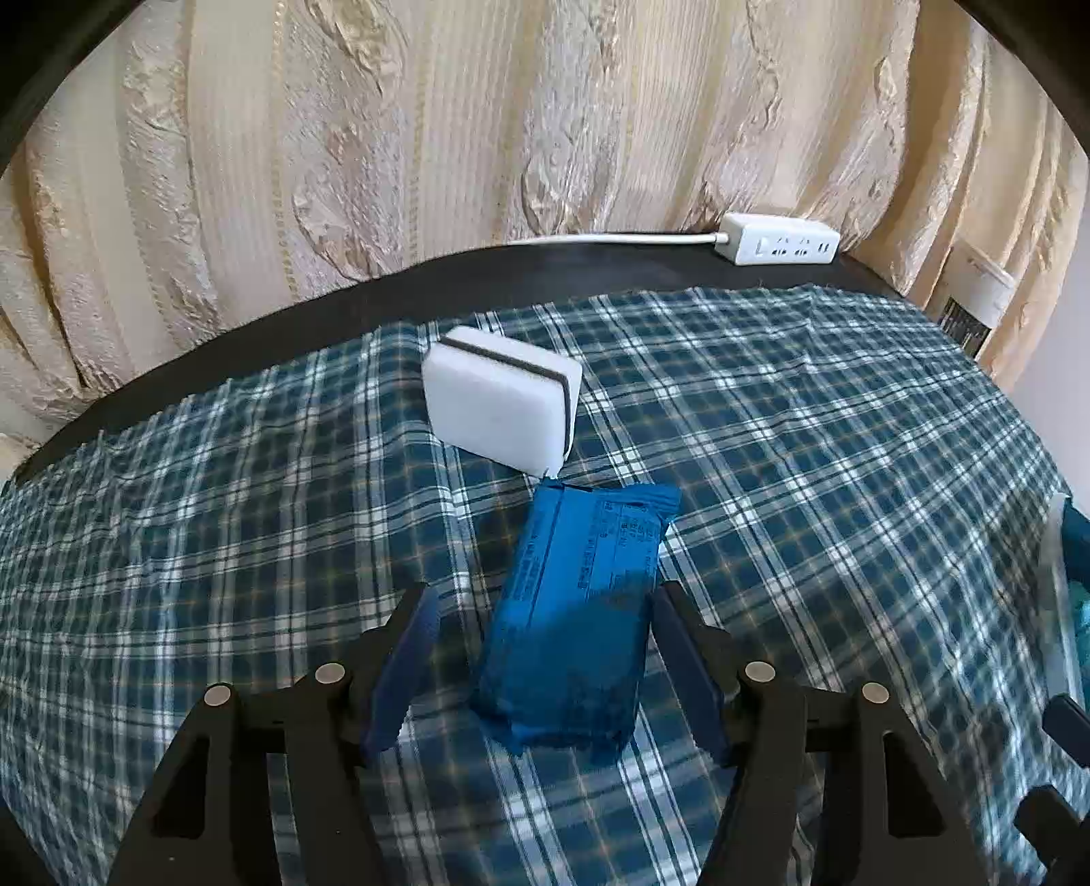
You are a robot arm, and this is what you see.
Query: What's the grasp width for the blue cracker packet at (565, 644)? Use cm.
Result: 4 cm
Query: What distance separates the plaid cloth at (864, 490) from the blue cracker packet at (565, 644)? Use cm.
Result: 17 cm
